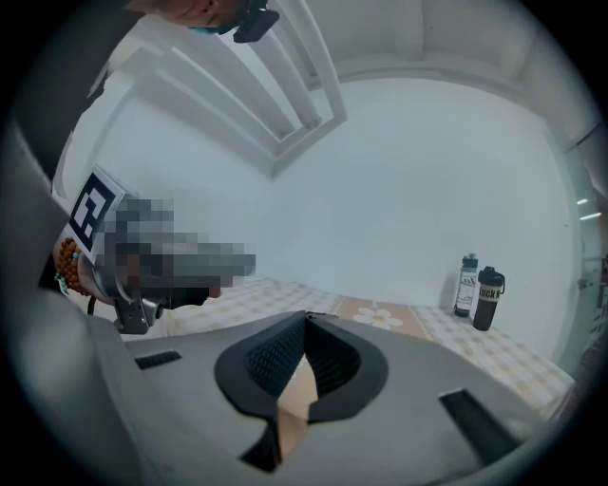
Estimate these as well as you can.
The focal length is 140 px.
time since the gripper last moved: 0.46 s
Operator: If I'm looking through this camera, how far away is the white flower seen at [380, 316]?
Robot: About 45.0 centimetres.
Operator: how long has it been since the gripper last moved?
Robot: it's been 0.46 s since the gripper last moved.
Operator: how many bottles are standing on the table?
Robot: two bottles
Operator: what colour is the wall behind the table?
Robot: the wall is white.
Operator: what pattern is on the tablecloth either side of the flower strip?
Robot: a checked pattern
